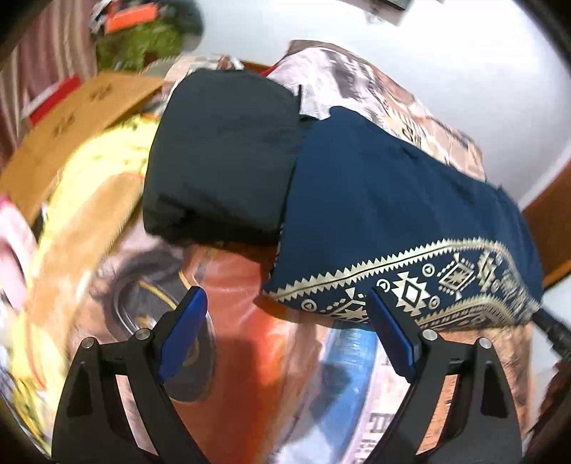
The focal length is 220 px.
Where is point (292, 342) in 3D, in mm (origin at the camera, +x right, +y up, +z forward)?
(5, -102, 181)

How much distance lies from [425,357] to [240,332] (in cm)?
16.5

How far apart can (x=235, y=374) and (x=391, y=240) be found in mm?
179

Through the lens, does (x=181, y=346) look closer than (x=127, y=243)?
Yes

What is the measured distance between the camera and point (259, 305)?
19.9 centimetres

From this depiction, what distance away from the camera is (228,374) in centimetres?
16.2

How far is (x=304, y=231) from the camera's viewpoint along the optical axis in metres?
0.155

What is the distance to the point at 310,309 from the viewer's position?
0.536 ft

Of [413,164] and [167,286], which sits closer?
[167,286]

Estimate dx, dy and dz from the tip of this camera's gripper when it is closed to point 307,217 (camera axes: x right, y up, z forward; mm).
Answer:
(15, 44, 25)

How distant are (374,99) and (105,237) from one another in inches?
21.80

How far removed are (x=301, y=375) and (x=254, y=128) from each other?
24.1cm

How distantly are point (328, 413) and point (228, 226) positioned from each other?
0.186 metres

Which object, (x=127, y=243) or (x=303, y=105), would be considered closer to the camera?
(x=127, y=243)

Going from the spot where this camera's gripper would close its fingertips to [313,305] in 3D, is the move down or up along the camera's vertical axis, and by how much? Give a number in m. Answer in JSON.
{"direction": "down", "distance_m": 0.024}

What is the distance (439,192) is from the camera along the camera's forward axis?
192 millimetres

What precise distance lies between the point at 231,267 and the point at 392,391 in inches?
7.46

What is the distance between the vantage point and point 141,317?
16.8cm

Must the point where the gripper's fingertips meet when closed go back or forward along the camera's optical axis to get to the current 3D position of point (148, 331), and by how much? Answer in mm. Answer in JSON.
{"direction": "back", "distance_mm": 66}

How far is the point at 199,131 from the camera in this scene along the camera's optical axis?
185 mm

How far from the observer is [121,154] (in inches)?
7.40

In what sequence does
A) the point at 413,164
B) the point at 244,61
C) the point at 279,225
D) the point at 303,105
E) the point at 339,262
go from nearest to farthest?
the point at 339,262 < the point at 279,225 < the point at 413,164 < the point at 303,105 < the point at 244,61

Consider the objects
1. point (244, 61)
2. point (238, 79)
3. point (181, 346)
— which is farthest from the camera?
point (244, 61)

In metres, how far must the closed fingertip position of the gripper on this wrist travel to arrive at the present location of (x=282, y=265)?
0.027

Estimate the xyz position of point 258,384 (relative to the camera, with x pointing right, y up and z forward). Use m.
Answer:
(-0.025, -0.138, 0.159)

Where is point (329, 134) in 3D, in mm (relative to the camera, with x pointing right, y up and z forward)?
(38, 83, 175)

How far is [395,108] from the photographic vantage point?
0.461 m
